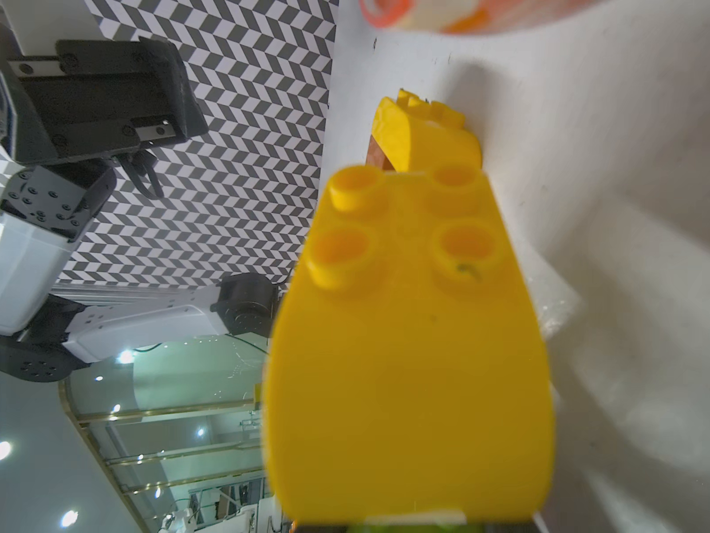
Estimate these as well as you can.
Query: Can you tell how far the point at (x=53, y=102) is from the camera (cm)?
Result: The camera is 24.8 cm from the point at (x=53, y=102).
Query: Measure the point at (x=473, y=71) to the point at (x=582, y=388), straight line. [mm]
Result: The distance is about 108 mm.
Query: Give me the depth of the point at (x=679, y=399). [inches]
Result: 1.8 in or so.
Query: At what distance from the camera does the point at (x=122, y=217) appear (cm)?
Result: I'd estimate 68.3 cm.
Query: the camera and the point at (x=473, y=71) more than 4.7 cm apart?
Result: yes
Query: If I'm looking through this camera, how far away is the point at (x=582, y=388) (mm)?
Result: Maybe 65 mm.
